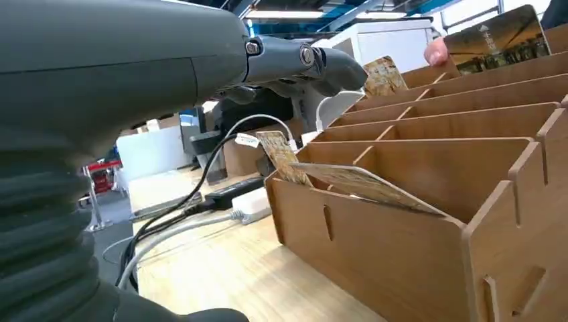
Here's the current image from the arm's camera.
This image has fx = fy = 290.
For this image, is pixel (404, 84) less than 130 mm away from the camera? Answer yes or no.
no
depth of pixel (408, 109)
174 mm
How far into the scene is pixel (436, 49), counting from the camera?
182 mm
Between pixel (408, 109) and pixel (436, 49), how far is it?
46 mm
